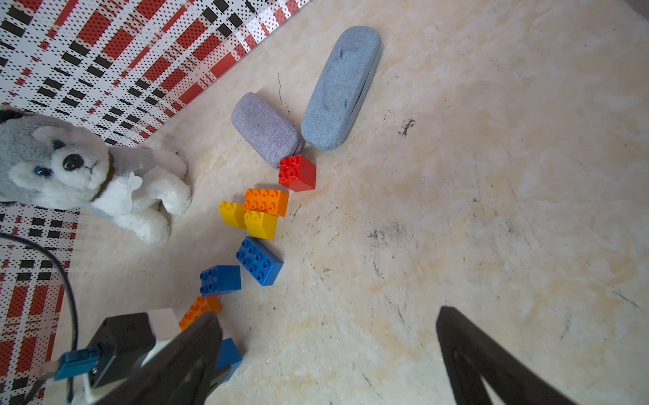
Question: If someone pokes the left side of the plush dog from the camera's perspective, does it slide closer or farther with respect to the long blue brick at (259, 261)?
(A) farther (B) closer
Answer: B

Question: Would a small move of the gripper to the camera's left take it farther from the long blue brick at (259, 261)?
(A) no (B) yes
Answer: A

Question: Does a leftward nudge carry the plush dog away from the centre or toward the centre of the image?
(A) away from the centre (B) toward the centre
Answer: A

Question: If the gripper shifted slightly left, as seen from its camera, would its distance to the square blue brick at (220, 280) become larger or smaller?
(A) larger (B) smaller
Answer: B

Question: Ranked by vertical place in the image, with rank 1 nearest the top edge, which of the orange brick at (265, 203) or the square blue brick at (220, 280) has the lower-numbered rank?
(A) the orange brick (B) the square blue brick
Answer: A

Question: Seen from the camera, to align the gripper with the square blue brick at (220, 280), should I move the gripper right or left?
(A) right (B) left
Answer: B

